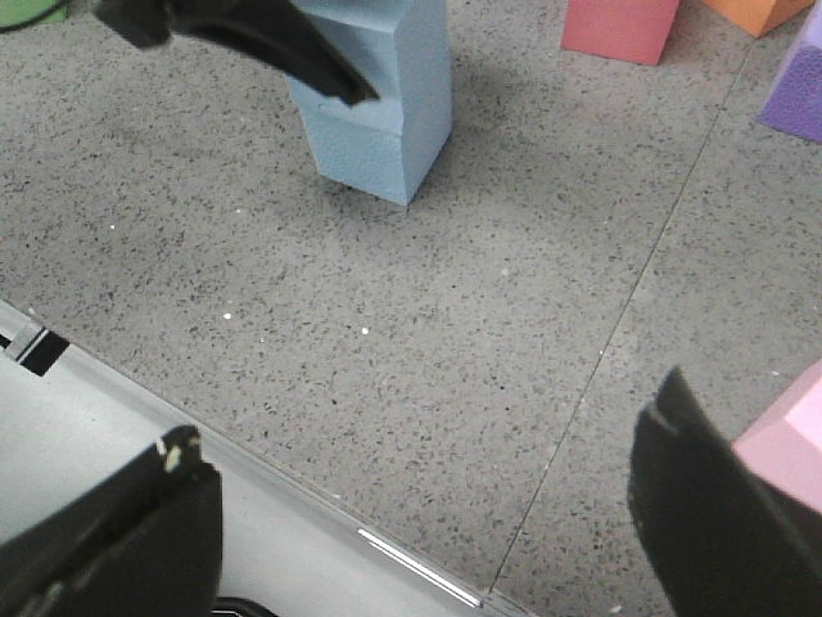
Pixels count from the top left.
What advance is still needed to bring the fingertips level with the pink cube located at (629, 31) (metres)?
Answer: 0.308 m.
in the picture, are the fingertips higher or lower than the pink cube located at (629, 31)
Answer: Lower.
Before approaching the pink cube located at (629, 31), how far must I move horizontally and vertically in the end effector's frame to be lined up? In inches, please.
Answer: Right by 5.0 in, then up by 3.3 in.
